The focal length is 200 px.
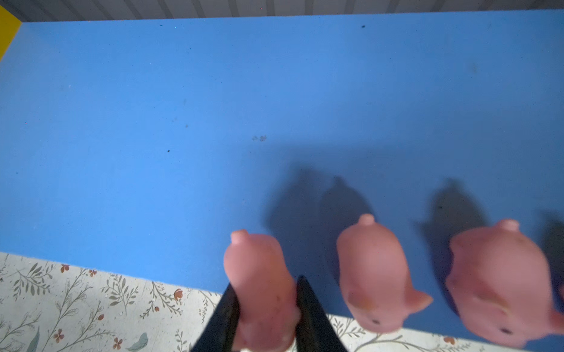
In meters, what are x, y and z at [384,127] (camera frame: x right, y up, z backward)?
(0.066, 0.030, -0.136)

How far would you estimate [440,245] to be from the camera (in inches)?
4.60

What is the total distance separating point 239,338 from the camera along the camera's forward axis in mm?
62

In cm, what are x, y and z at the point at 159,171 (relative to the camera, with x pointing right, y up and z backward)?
(-8.7, 0.3, -13.8)

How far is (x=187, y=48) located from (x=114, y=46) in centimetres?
7.2

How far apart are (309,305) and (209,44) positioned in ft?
0.613

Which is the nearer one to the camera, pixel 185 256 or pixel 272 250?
pixel 272 250

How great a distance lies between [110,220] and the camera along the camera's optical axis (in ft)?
0.430

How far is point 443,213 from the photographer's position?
121 millimetres

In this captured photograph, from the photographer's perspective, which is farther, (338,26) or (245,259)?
(338,26)

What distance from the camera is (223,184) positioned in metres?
0.133

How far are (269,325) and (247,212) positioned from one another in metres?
0.063

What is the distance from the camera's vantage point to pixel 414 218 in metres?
0.121

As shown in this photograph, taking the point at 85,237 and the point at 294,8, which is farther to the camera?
the point at 294,8

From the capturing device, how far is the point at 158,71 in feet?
0.529

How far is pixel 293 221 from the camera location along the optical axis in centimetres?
12.4

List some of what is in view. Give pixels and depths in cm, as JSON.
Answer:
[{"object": "pink pig", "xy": [260, 277], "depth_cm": 7.6}]

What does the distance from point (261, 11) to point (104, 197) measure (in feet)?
1.015
